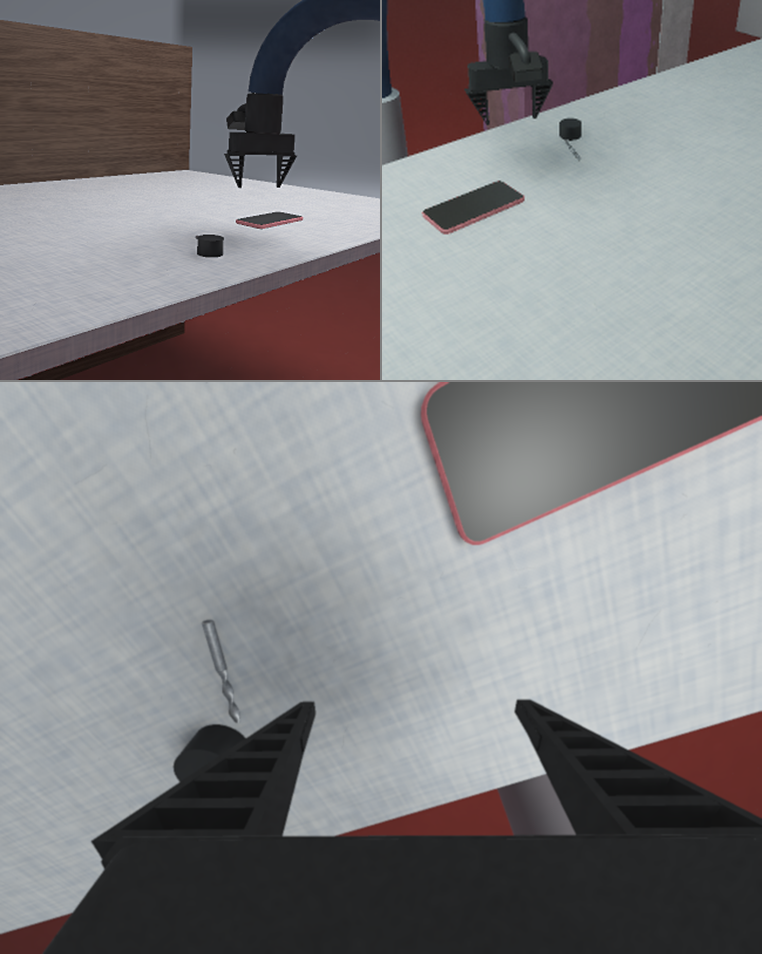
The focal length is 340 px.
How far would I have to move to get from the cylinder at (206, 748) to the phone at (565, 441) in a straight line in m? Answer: About 0.257 m
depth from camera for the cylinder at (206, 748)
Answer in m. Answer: About 0.220 m
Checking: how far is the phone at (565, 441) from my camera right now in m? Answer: About 0.155 m
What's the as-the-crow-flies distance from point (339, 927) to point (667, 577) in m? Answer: About 0.232 m
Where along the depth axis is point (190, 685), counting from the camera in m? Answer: About 0.228 m
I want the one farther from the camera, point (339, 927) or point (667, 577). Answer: Point (667, 577)
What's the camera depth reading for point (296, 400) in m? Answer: About 0.157 m
